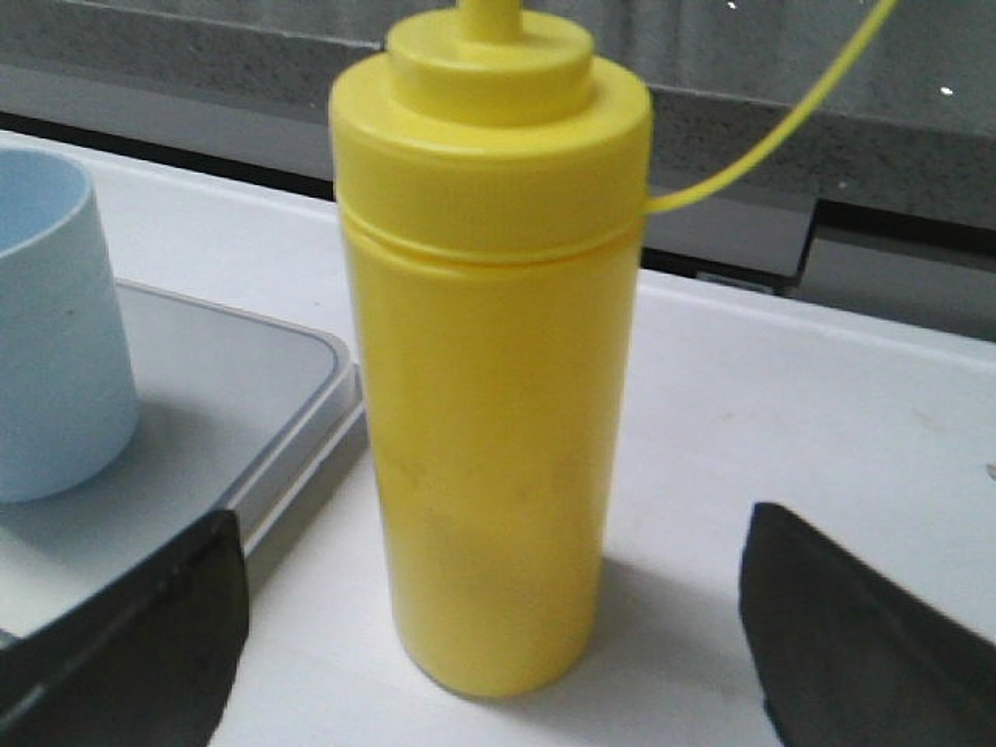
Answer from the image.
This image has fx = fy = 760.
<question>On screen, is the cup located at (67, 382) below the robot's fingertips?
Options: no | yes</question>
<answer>no</answer>
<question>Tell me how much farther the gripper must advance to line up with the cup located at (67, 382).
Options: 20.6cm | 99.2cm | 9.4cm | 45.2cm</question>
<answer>9.4cm</answer>
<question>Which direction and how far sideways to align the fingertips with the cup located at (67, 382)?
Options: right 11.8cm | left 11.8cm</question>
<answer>left 11.8cm</answer>
